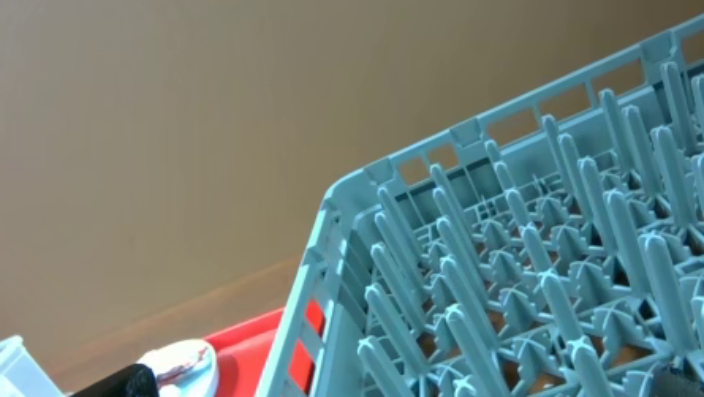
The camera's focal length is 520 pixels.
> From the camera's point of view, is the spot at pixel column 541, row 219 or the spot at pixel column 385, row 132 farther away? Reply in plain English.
The spot at pixel column 385, row 132 is the more distant one.
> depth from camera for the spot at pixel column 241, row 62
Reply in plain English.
Depth: 0.586 m.
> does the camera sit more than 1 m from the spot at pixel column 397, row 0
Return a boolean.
False
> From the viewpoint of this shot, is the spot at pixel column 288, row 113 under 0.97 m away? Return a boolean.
True
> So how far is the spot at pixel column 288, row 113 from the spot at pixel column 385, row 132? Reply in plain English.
0.113 m
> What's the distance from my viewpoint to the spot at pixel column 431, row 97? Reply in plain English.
0.576 m from the camera.
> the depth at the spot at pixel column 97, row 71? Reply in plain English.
That's 0.610 m.
